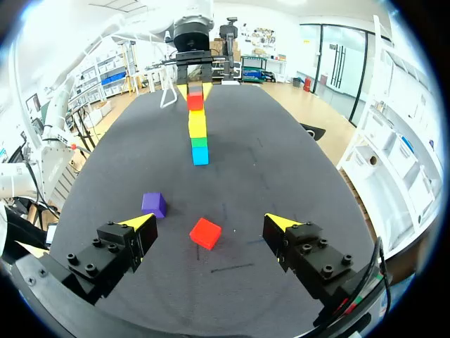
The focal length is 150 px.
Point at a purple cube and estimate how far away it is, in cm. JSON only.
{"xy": [153, 203], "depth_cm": 20.2}
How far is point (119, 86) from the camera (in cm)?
359.2
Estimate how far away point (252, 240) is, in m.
0.19
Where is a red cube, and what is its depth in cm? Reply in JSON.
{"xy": [205, 234], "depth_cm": 17.2}
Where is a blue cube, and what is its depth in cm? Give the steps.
Location: (200, 158)
Opposite edges: (199, 147), (201, 164)
Size in pixels = sqrt((201 - 199)**2 + (164 - 147)**2) = 17 px
True size ~ 3.4 cm
Depth = focal length * true size / size in pixels = 150 * 3.4 / 17 = 30.0 cm
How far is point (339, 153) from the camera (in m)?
1.49
